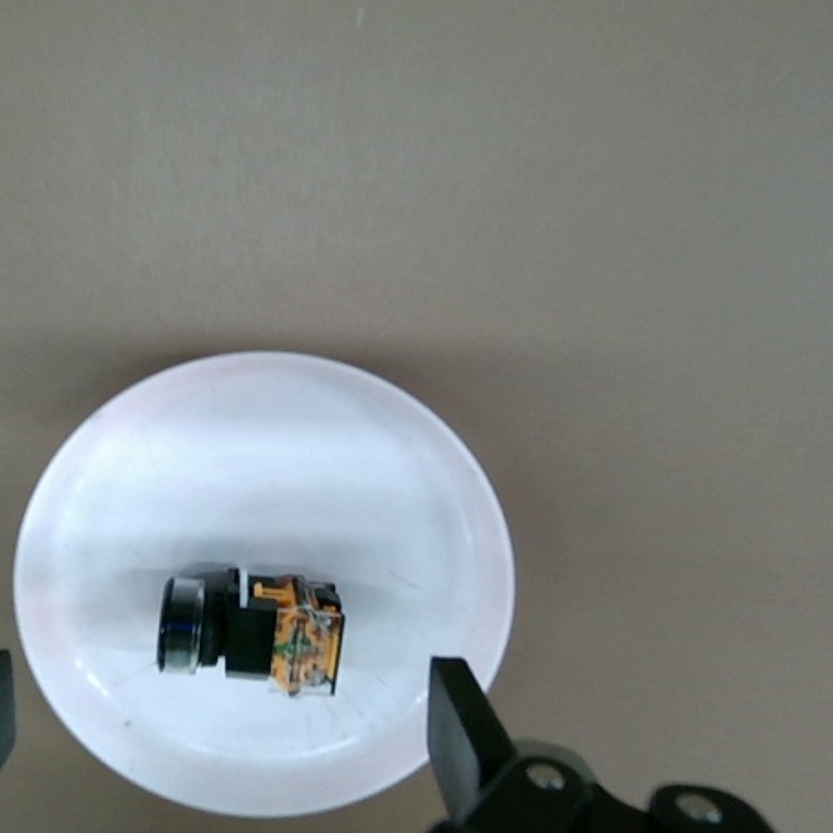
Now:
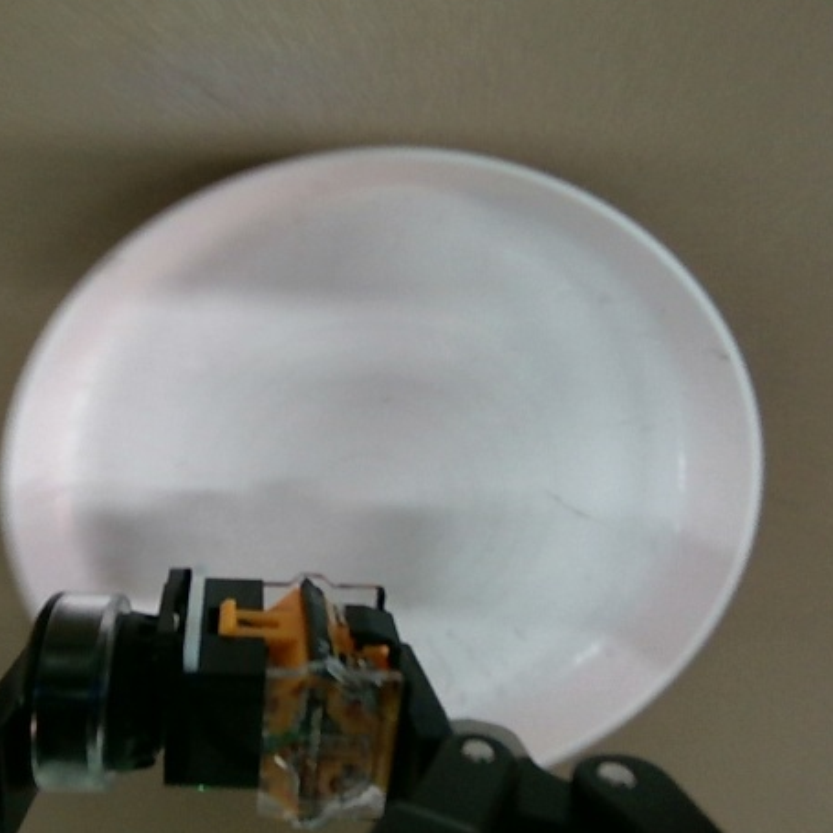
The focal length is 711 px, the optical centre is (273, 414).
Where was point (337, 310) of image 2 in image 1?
[240, 447]
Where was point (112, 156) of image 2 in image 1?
[98, 355]
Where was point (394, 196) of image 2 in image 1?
[270, 378]
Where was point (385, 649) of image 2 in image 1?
on the gripper
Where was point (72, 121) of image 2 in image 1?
[74, 335]
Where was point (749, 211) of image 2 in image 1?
[487, 384]
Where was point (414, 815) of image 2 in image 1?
on the gripper
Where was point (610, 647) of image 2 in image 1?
hidden
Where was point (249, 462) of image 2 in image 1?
[185, 550]
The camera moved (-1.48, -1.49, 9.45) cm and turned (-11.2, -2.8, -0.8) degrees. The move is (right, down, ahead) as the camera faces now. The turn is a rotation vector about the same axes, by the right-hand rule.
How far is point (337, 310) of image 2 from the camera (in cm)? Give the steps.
Match in image 1: (240, 447)
Lens distortion: small
Corrected for the turn = (240, 447) rotated by (11.2, 2.8, 0.8) degrees = (275, 307)
Shift in x = 275 - 337 = -62 px
Pixels from centre = 275 - 273 = 2 px
Depth = (focal length * move right - pixels from centre * move ahead) / shift = (711 * (-1.48) - 2 * 9.45) / (-62) = (-1052.28 - 18.9) / (-62) = -1071.18 / (-62) = 17.3 cm
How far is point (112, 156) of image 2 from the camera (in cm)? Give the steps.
Match in image 1: (98, 355)
Lens distortion: small
Corrected for the turn = (98, 355) rotated by (11.2, 2.8, 0.8) degrees = (131, 210)
Shift in y = 210 - 156 = 54 px
Pixels from centre = 210 - 414 = -204 px
Depth = (focal length * move down - pixels from centre * move ahead) / shift = (711 * (-1.49) - (-204) * 9.45) / 54 = (-1059.39 - (-1927.8)) / 54 = 868.41 / 54 = 16.1 cm
